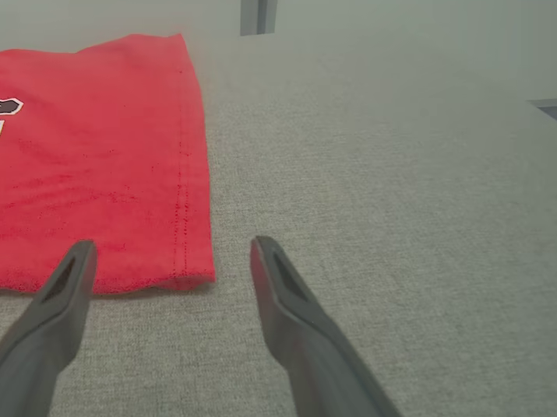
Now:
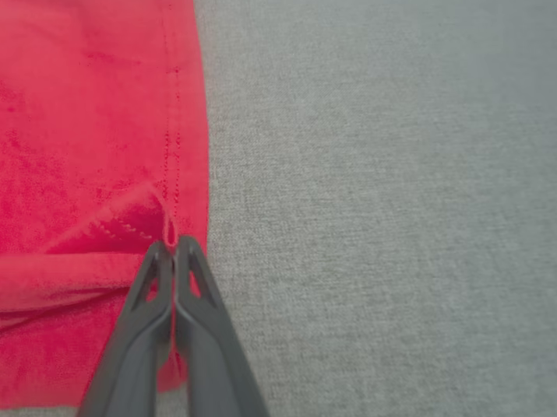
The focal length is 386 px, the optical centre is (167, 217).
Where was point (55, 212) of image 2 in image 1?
[112, 181]
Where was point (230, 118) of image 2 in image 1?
[224, 134]
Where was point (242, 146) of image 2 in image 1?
[233, 148]
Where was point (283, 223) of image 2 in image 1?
[264, 184]
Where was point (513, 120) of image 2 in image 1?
[405, 131]
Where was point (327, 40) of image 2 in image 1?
[283, 96]
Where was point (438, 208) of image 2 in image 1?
[361, 174]
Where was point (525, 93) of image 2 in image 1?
[412, 119]
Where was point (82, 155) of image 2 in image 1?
[128, 152]
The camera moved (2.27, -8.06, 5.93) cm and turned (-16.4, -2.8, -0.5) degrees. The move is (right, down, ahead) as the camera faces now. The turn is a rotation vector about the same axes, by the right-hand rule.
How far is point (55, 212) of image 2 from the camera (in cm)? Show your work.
In image 1: (112, 181)
Lens distortion: small
With the camera's turn undone = (112, 181) rotated by (16.4, 2.8, 0.5) degrees = (129, 63)
Parallax in y = 63 − 212 = -149 px
Pixels from centre = 63 − 217 = -154 px
Depth = (focal length × move down − pixels from centre × move ahead) ÷ parallax = (386 × (-8.06) − (-154) × 5.93) ÷ (-149) = (-3111.16 − (-913.22)) ÷ (-149) = -2197.94 ÷ (-149) = 14.8 cm
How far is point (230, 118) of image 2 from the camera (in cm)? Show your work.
In image 1: (224, 134)
Lens distortion: small
With the camera's turn undone = (224, 134) rotated by (16.4, 2.8, 0.5) degrees = (253, 6)
Parallax in y = 6 − 118 = -112 px
Pixels from centre = 6 − 217 = -211 px
Depth = (focal length × move down − pixels from centre × move ahead) ÷ parallax = (386 × (-8.06) − (-211) × 5.93) ÷ (-112) = (-3111.16 − (-1251.23)) ÷ (-112) = -1859.93 ÷ (-112) = 16.6 cm
